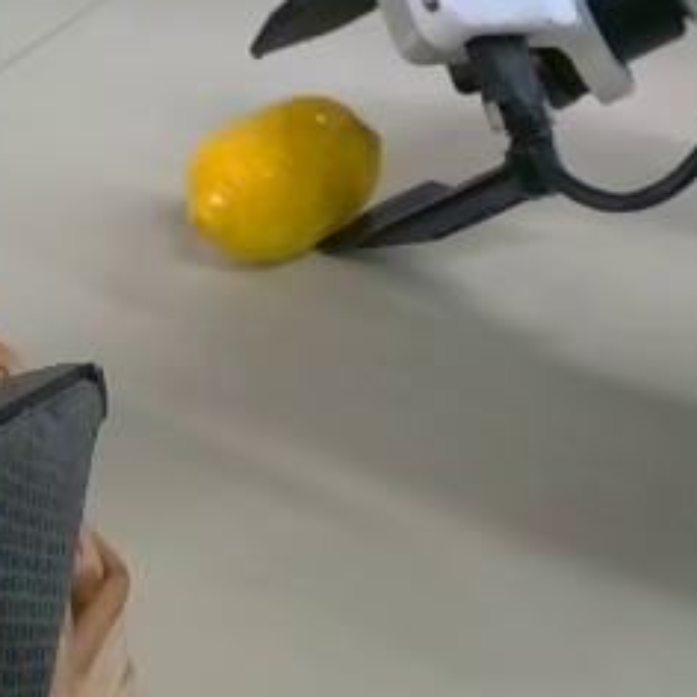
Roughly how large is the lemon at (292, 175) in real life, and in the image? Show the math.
Real size ≈ 6.9 cm
Edge pixels: (190, 226), (375, 134)
Size in pixels = √((375 − 190)² + (226 − 134)²) = 207 px
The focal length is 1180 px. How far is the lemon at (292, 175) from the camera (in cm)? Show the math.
Depth = focal length × real size / size in pixels = 1180 × 6.9 / 207 = 39.3 cm
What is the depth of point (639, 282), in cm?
39.6
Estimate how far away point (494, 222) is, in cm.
41.9
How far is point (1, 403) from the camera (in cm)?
8.5
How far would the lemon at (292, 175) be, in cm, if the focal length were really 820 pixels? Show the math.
Depth = focal length × real size / size in pixels = 820 × 6.9 / 207 = 27.3 cm
